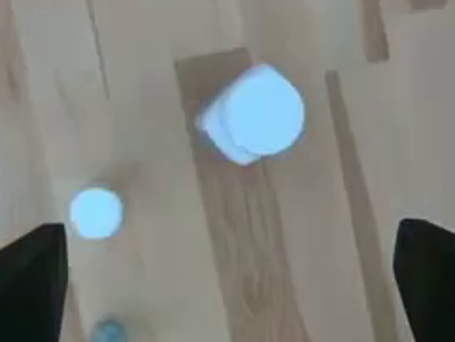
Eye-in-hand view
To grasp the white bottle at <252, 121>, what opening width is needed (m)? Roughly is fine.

0.05

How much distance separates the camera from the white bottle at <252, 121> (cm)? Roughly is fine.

29

